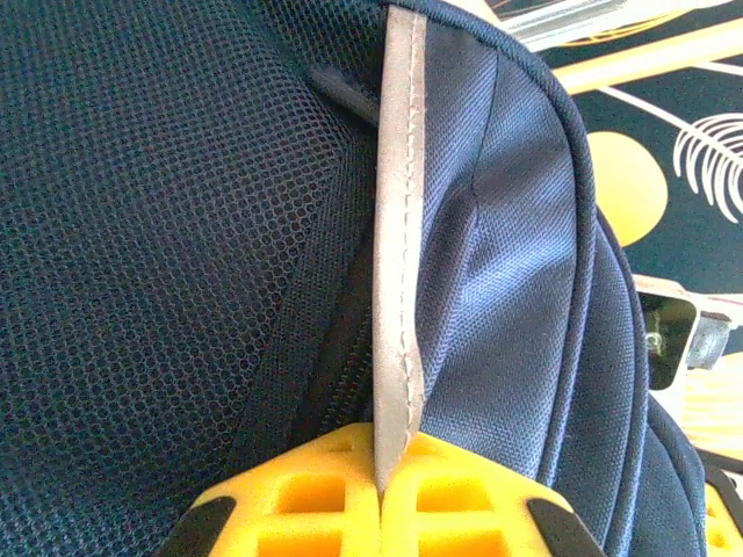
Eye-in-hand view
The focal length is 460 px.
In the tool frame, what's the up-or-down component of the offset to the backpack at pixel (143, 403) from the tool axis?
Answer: 0.7 cm up.
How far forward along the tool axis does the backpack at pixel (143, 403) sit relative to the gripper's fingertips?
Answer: 0.5 cm.
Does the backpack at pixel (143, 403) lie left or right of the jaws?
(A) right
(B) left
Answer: (B) left
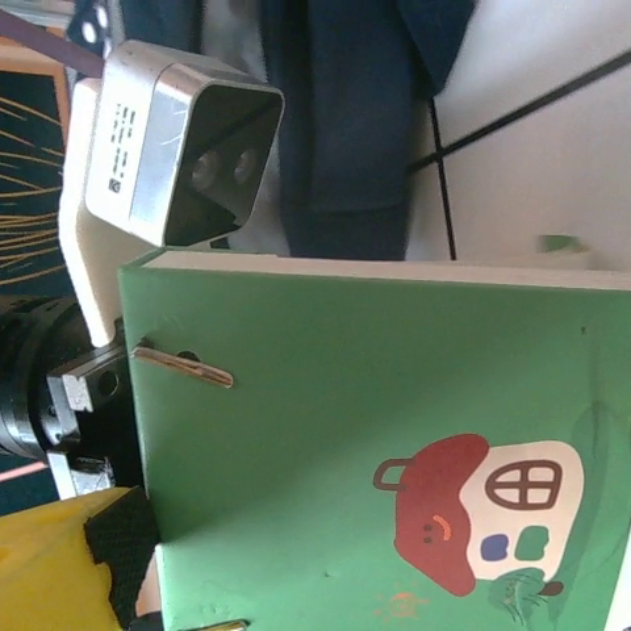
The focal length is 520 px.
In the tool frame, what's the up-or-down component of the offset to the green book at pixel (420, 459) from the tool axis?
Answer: 1.3 cm up.
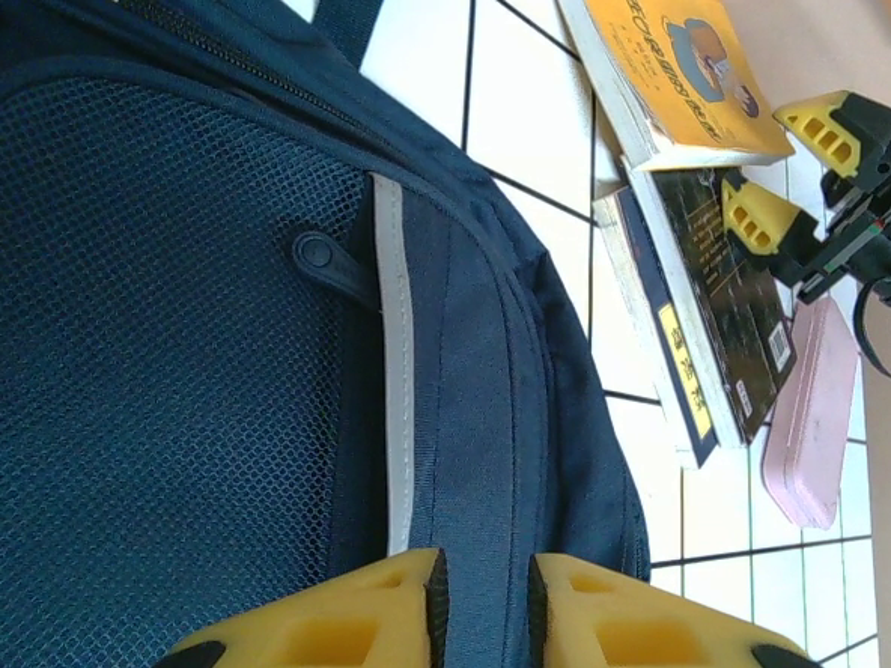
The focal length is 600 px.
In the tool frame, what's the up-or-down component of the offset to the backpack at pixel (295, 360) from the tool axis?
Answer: 0.4 cm up.
